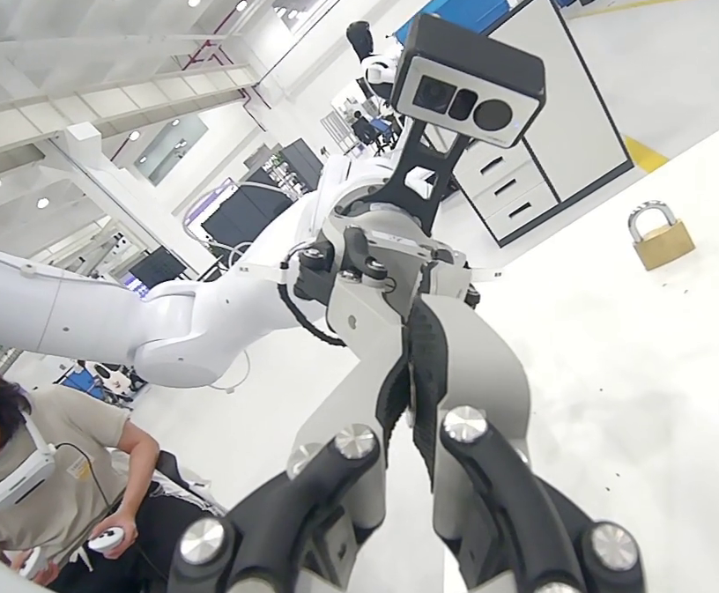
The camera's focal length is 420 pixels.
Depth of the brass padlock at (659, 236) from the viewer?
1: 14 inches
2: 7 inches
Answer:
1
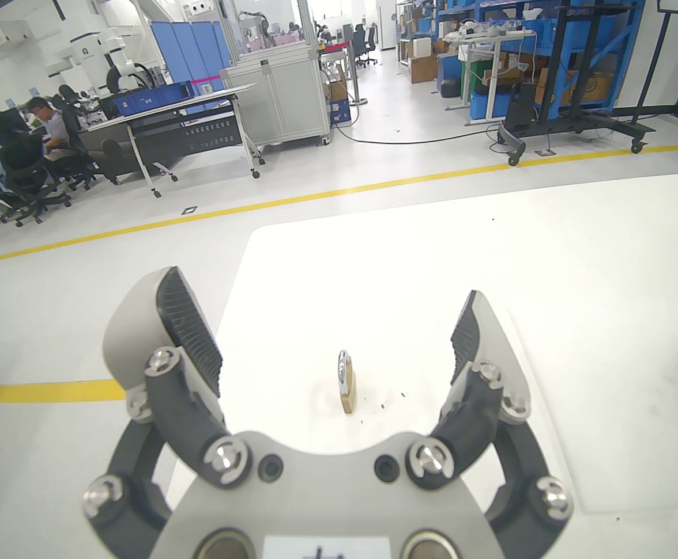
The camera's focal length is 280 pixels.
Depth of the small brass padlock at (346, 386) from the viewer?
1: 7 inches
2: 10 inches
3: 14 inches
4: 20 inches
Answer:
2
